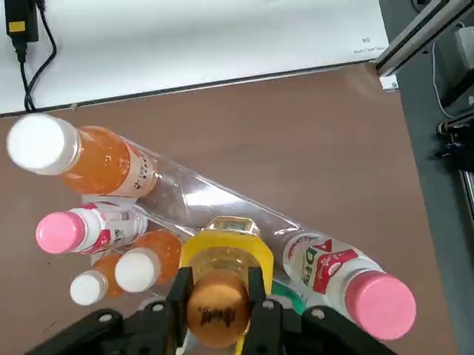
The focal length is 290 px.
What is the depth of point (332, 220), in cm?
57.3
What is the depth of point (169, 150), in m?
0.582
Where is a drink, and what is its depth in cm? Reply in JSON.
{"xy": [94, 162], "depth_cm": 23.1}
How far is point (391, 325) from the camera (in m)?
0.182
